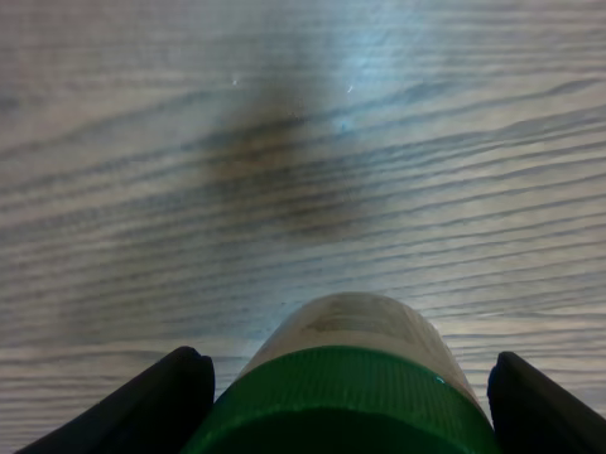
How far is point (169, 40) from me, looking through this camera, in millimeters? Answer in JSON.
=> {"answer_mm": 178}
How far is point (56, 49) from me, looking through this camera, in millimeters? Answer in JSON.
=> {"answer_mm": 180}
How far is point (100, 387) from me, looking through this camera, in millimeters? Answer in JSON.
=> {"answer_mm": 222}
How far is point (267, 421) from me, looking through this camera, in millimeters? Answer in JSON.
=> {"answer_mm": 64}
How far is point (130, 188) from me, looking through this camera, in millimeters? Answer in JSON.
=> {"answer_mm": 195}
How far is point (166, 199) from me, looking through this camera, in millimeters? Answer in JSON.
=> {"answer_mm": 196}
